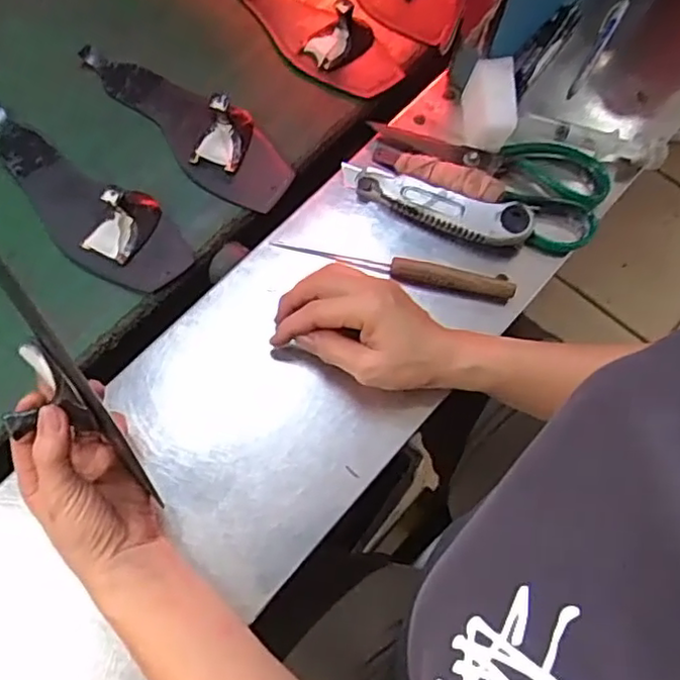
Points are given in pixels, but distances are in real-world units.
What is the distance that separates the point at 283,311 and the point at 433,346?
0.12 metres

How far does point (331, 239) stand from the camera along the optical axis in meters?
0.56

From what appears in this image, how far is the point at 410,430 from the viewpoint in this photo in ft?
1.69

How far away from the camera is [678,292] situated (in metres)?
1.57

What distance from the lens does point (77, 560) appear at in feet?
1.32

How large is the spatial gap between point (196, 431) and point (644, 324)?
1.35 m

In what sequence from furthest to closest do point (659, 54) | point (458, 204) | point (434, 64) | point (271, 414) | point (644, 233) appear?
point (644, 233) > point (659, 54) > point (434, 64) > point (458, 204) > point (271, 414)

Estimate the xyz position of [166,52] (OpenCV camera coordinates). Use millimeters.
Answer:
(-171, -284, 643)

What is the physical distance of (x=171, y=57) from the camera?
64.6 cm

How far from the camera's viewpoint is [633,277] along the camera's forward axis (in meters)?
1.56

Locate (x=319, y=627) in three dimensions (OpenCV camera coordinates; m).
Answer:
(-0.017, 0.231, 0.530)

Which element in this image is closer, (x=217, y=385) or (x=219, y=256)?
(x=217, y=385)

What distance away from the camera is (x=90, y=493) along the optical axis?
0.41 metres

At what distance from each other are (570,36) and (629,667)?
60.6 cm

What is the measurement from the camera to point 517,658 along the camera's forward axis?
0.818 feet

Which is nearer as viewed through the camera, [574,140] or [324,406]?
[324,406]

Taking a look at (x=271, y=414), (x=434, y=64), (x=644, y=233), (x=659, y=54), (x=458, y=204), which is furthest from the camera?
(x=644, y=233)

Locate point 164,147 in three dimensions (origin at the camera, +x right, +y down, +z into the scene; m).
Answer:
(-0.161, -0.177, 0.599)

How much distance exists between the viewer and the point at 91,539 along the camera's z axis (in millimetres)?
403

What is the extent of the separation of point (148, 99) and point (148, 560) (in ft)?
1.39

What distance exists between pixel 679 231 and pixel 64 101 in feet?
4.70

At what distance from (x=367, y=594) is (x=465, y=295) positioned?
263 mm
